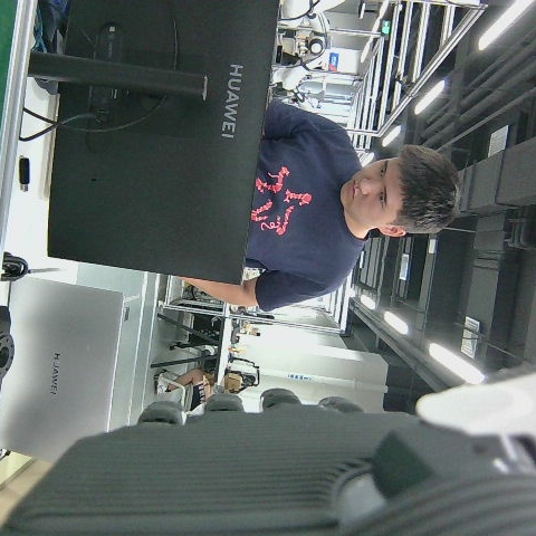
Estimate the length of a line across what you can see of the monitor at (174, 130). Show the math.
Real size ≈ 30.5 cm
Endpoints: (58, 114), (259, 142)
Size in the image = sqrt((259 - 58)^2 + (142 - 114)^2) = 203 px
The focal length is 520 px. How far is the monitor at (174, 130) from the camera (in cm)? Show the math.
Distance from the camera = focal length * real size / size in the image = 520 * 30.5 / 203 = 78.1 cm
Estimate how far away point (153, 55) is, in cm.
75.3
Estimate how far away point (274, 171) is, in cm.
106.3
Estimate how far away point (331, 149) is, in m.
1.05
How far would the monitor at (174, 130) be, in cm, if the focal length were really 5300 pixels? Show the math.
Distance from the camera = focal length * real size / size in the image = 5300 * 30.5 / 203 = 796.3 cm
